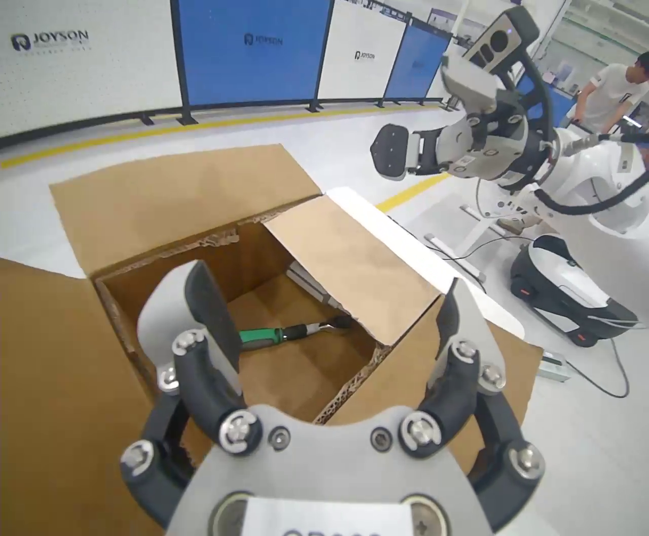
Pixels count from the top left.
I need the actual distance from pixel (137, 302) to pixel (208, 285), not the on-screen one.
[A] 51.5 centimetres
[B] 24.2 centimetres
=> [B]
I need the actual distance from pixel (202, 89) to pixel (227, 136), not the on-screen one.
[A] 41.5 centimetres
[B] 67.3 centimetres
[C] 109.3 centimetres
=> [A]
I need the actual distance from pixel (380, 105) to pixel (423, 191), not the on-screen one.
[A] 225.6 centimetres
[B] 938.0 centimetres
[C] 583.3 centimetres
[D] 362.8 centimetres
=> [A]
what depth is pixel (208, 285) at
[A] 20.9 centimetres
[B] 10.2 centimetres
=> [B]
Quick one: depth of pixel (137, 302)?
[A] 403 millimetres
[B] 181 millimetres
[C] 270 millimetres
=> [C]
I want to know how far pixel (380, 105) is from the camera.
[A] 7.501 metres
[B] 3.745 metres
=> [B]
